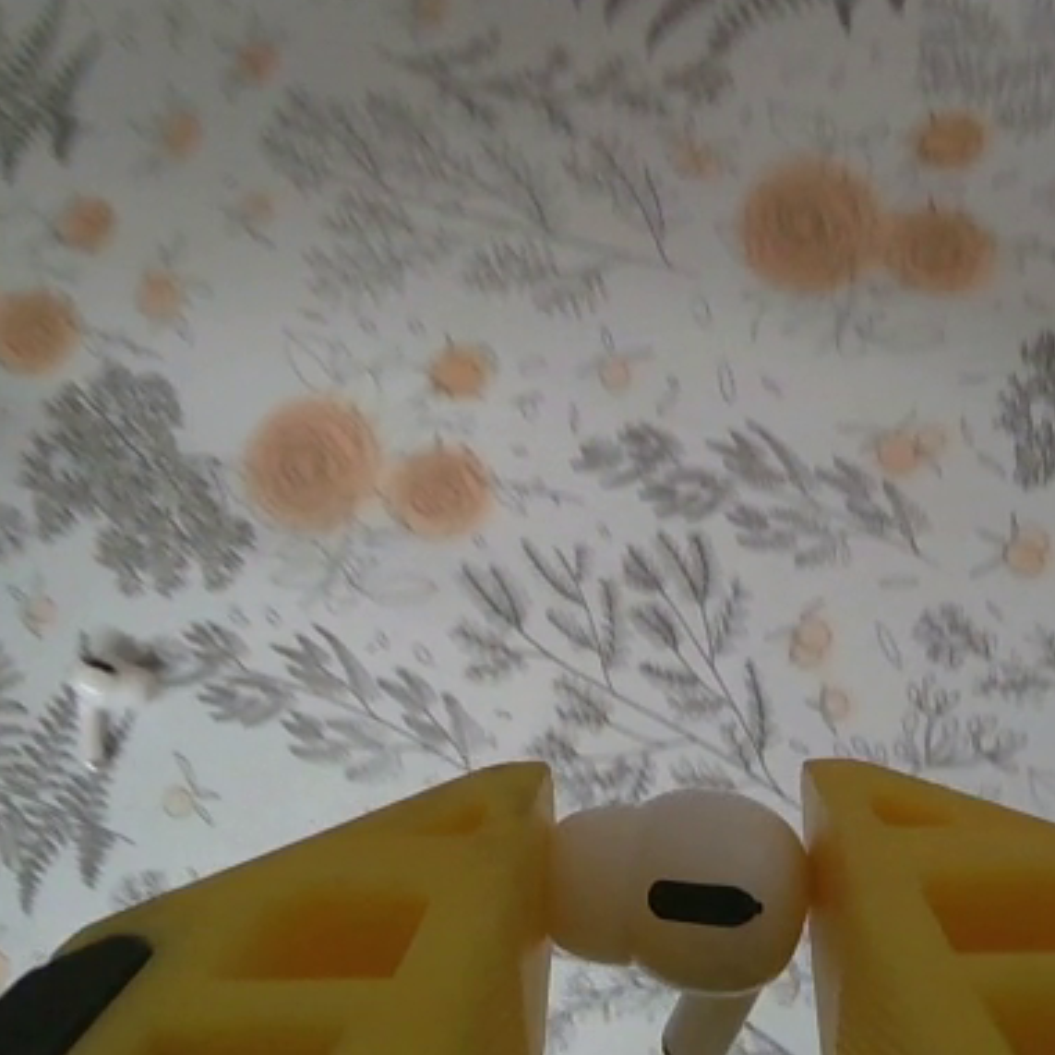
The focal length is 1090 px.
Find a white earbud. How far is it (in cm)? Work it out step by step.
Pixel: (685, 884)
Opposite edges: (549, 927), (801, 927)
Apparent size = 801 - 549 = 252 px
Actual size ≈ 2.0 cm
Depth = focal length × actual size / apparent size = 1090 × 2.0 / 252 = 8.7 cm
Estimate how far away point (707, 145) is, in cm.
35.6
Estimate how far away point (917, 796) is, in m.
0.082
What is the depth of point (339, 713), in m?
0.316
